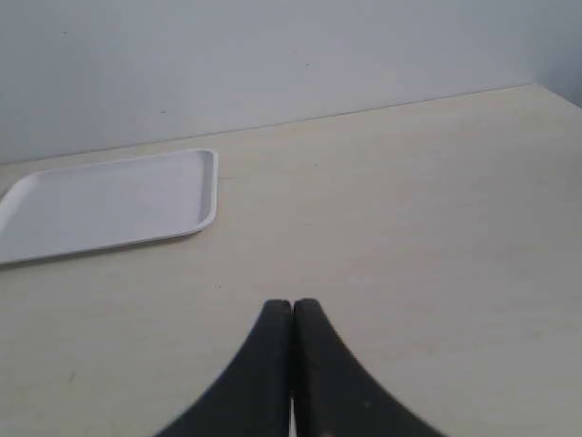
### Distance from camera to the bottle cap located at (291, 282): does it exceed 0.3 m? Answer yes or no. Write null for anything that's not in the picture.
null

